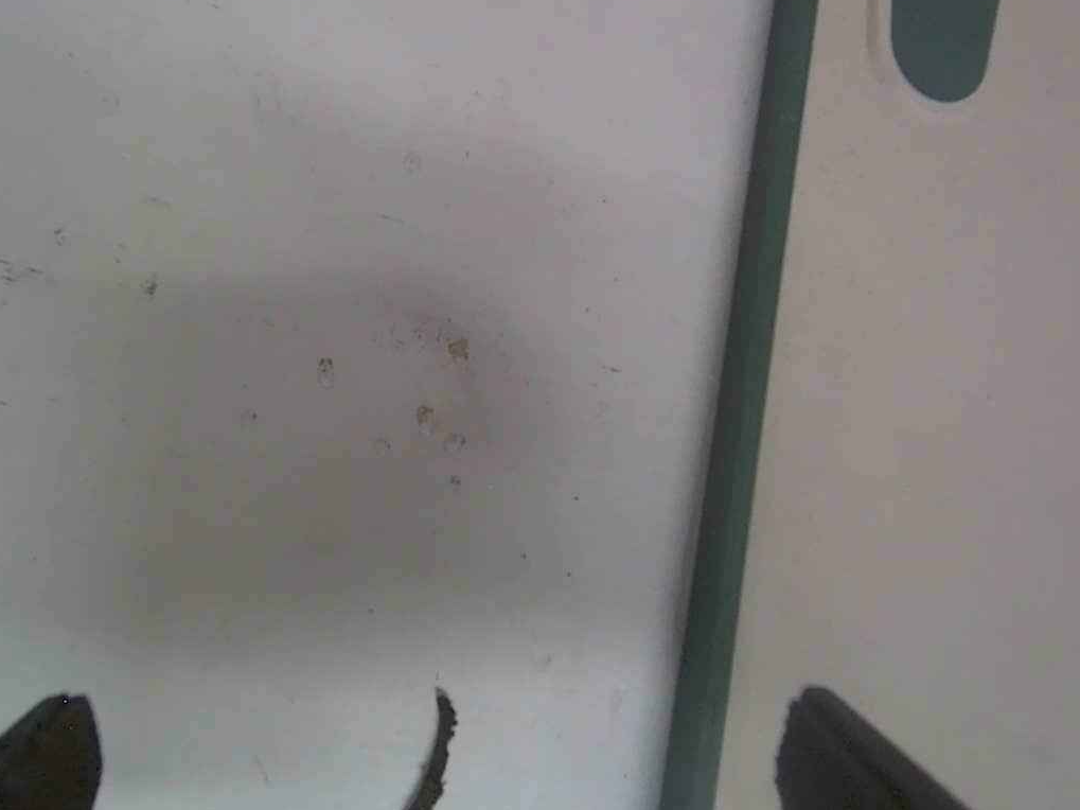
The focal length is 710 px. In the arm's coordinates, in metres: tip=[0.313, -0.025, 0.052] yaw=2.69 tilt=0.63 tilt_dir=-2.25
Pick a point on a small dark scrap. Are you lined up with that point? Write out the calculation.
Small dark scrap: pixel (437, 773)
Where the gripper would land if it went straight down: (408, 634)
Error right in the image: about 0.006 m
Error up in the image: about -0.024 m
Image right, in the arm's axes = (cos(yaw), sin(yaw)) = (cos(2.69), sin(2.69)) = (-0.900, 0.436)
Image up, in the arm's axes = (-sin(yaw), cos(yaw)) = (-0.436, -0.900)
Move = error right * image right + error up * image up = 0.006 * (-0.900, 0.436) + (-0.024) * (-0.436, -0.900) = (0.005, 0.024) m
New position = tip + move = (0.313, -0.025) + (0.005, 0.024) = (0.318, -0.001) m
Length of the move = sqrt(0.005^2 + 0.024^2) = 0.025 m
Lined up (within 0.02 m)? 0.025 >= 0.02, so no
